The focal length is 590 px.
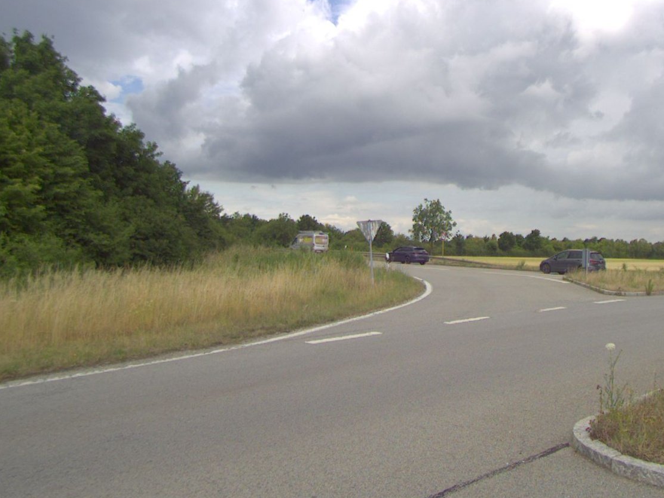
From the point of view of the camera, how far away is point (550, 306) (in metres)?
13.1

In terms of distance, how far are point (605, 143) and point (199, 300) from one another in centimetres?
996

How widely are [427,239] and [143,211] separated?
4002 cm

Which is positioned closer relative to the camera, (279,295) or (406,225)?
(279,295)

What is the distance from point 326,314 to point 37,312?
5.26m

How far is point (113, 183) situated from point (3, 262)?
10.9 metres

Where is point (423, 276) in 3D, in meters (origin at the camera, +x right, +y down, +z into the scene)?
(3.71, 1.07, 23.50)

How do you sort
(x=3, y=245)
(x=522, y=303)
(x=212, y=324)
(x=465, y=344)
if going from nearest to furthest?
(x=465, y=344) < (x=212, y=324) < (x=522, y=303) < (x=3, y=245)

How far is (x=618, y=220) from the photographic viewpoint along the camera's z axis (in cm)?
457

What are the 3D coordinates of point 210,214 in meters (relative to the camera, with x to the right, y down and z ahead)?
(-8.10, -2.23, 40.80)

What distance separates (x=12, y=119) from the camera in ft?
74.1

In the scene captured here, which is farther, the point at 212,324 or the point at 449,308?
the point at 449,308

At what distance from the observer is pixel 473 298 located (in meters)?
15.3

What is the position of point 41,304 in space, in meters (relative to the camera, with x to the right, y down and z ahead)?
(-5.40, 0.99, 11.61)

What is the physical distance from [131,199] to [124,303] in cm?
1600

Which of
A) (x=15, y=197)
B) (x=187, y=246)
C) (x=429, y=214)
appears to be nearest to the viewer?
(x=15, y=197)

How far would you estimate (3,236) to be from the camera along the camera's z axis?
18.0m

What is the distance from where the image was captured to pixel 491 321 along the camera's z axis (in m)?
10.9

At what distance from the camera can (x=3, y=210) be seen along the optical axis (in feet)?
66.7

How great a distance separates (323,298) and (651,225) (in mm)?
12219

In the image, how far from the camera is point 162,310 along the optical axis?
1255 cm

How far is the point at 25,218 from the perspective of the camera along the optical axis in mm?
20790

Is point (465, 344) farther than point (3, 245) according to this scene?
No
